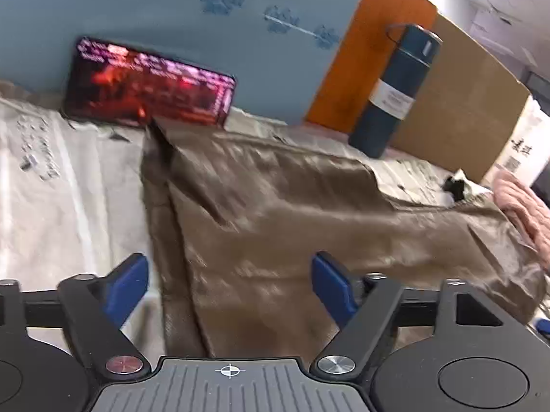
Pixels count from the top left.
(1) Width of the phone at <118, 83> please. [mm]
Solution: 67
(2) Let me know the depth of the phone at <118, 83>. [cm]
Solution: 30.5
